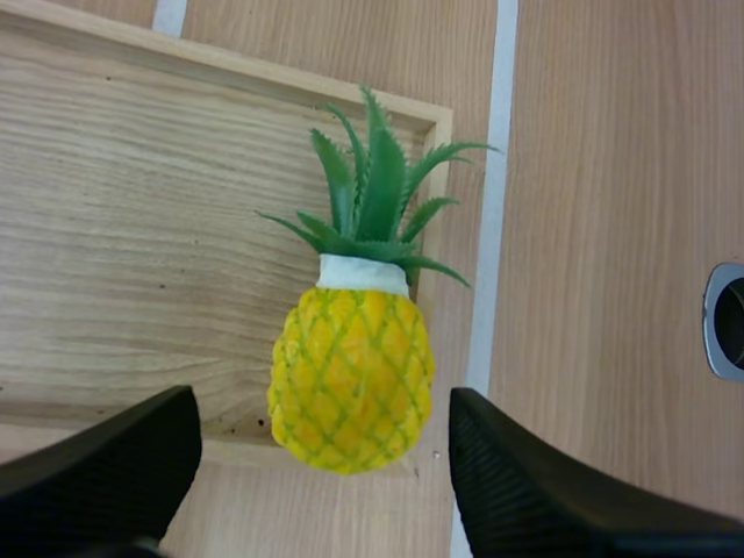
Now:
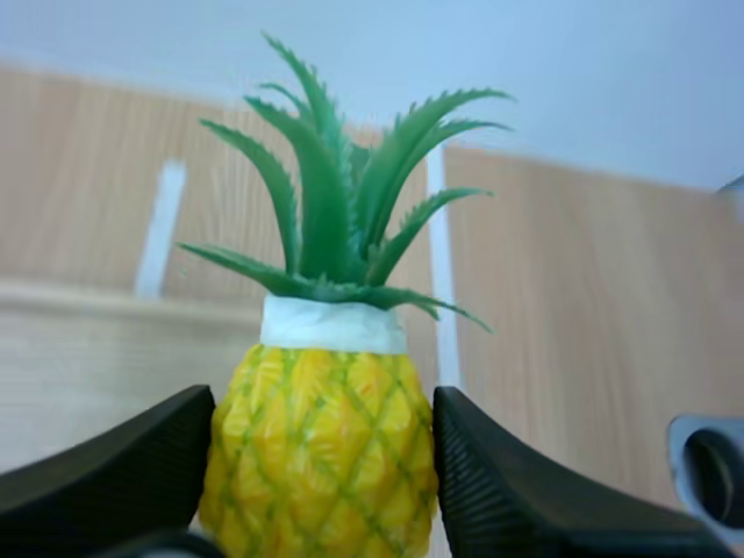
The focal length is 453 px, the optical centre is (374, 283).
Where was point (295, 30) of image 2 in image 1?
out of view
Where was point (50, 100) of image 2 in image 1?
out of view
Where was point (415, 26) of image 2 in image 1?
out of view
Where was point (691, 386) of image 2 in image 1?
out of view
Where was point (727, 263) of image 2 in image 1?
out of view
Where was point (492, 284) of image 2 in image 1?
[560, 90]
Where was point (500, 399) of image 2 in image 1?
[546, 215]
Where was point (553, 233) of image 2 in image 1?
[642, 41]
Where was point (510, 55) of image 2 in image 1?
out of view
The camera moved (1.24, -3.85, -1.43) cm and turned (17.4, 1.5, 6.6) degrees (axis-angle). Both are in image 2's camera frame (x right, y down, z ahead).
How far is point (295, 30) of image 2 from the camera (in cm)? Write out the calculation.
Same point in image 1: out of view, so can't triangulate
Estimated depth ≈ 24.4 cm
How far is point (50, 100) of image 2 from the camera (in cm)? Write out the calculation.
Same point in image 1: out of view, so can't triangulate
Estimated depth ≈ 26.5 cm
